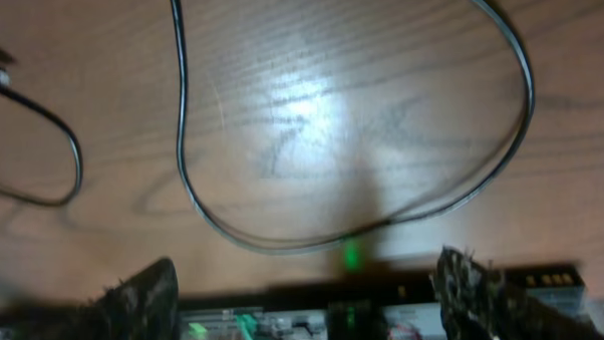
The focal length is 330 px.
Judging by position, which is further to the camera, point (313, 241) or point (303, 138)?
point (313, 241)

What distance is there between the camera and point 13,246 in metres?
0.379

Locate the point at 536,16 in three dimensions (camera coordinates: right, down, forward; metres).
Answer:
(0.118, -0.078, 0.163)

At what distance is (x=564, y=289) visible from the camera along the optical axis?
286 millimetres

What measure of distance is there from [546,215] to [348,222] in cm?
15.3

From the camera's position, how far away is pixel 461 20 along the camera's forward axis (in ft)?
0.551

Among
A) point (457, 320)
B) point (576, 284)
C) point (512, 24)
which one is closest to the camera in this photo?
point (457, 320)

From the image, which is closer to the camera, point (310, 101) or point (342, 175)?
point (310, 101)

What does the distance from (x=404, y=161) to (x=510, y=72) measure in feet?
0.274

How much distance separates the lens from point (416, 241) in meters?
0.292

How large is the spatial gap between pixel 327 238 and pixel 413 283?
112 millimetres

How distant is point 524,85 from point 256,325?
0.350 m

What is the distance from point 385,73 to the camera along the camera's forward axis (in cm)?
19.2

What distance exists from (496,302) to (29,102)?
30.1 cm

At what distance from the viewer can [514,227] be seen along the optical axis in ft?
0.876

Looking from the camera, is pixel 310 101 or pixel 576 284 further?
pixel 576 284

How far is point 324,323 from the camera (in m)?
0.348

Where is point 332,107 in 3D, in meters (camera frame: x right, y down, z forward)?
(0.020, -0.040, 0.210)

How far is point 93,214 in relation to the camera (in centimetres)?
31.8

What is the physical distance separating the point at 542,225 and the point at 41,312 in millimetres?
679

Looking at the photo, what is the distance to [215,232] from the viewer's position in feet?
1.034

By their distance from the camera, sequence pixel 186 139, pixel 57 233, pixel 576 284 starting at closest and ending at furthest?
1. pixel 186 139
2. pixel 576 284
3. pixel 57 233

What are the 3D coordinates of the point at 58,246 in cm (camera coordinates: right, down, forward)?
(-27.9, 8.7, 36.7)
